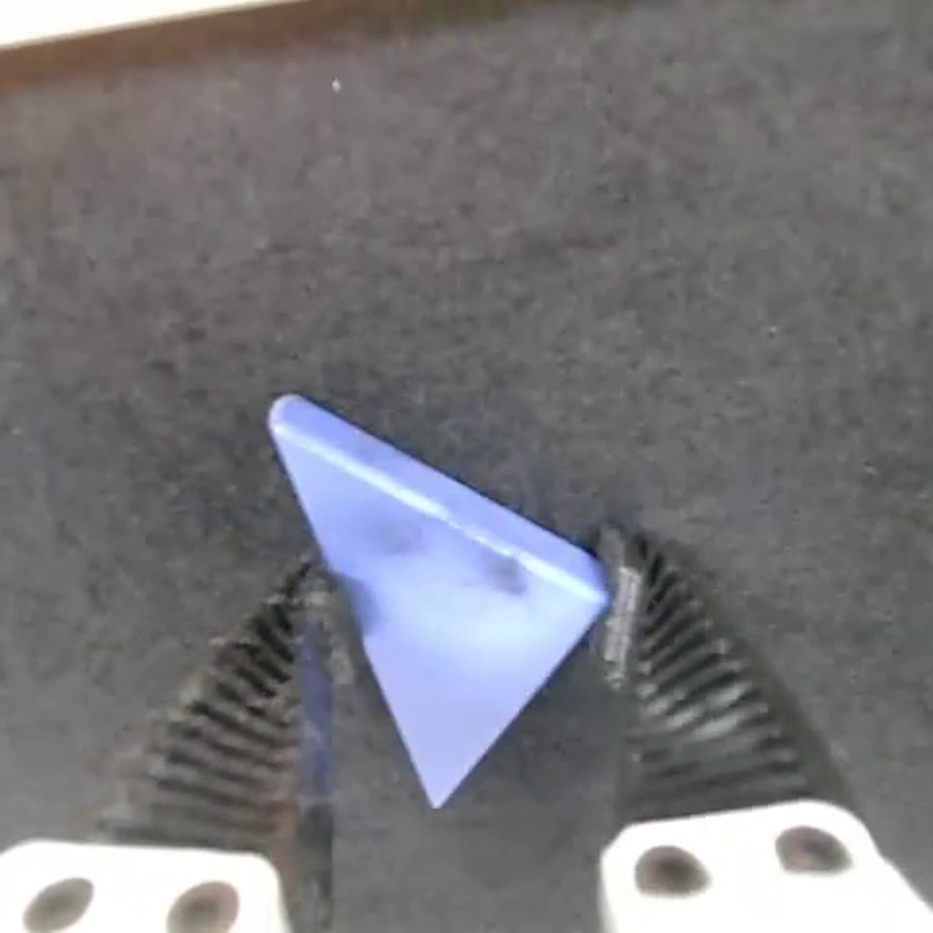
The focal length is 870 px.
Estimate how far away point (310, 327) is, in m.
0.12
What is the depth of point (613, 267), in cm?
10.8
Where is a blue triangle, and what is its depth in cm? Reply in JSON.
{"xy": [473, 601], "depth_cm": 12.7}
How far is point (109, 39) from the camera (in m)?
0.10
